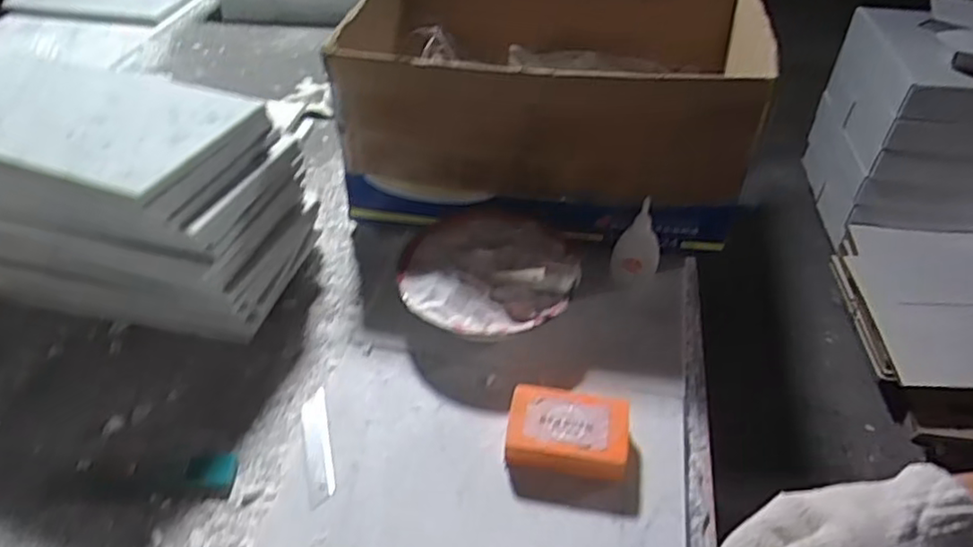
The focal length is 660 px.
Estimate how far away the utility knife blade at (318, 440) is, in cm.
53.2
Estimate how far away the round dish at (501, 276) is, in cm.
63.0
